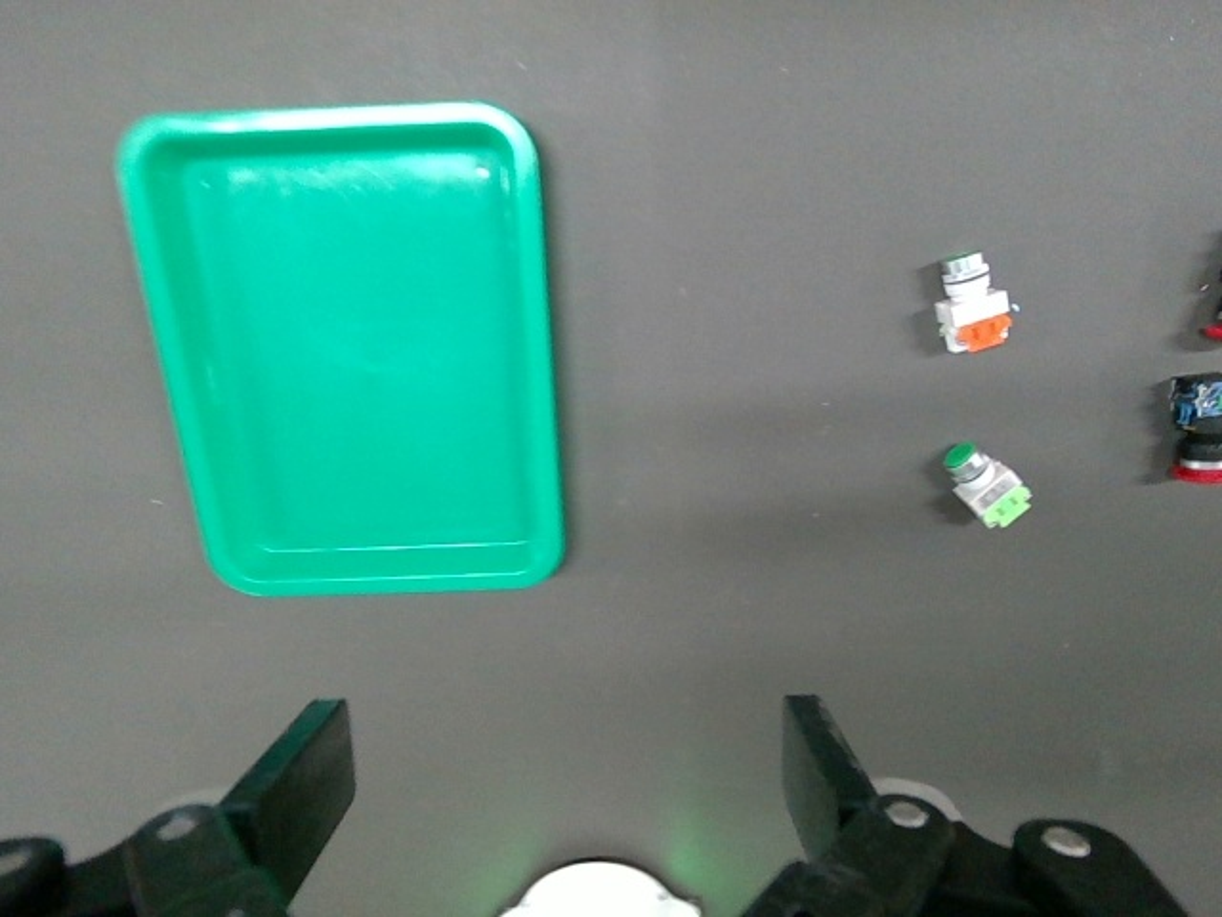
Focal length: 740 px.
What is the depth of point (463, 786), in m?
0.648
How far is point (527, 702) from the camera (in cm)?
62.0
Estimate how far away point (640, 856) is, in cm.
67.4
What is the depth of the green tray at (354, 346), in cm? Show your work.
True size ~ 33.3 cm
Edges: (326, 109), (358, 593)
Apparent size = sqrt((358 - 326)**2 + (593 - 109)**2) = 485 px
Depth = focal length * true size / apparent size = 740 * 33.3 / 485 = 50.8 cm
